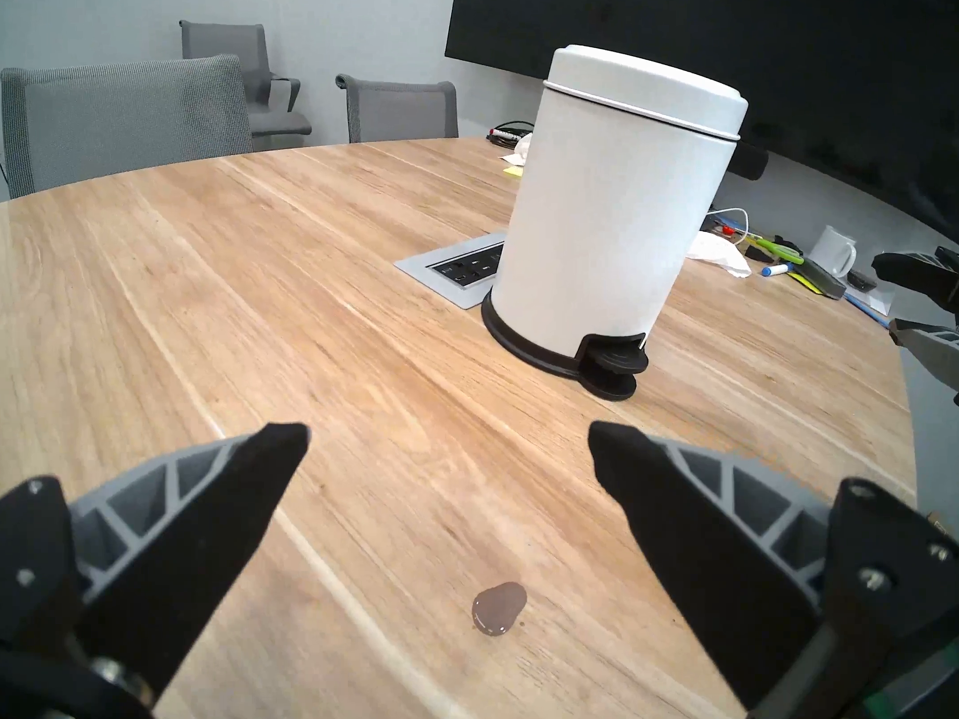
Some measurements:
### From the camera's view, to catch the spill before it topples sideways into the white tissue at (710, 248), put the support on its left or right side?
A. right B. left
A.

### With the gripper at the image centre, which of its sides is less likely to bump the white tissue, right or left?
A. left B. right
A.

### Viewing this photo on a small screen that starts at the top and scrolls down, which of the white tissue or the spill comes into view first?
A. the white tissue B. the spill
A.

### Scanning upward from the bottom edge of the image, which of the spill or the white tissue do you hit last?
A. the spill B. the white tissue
B.

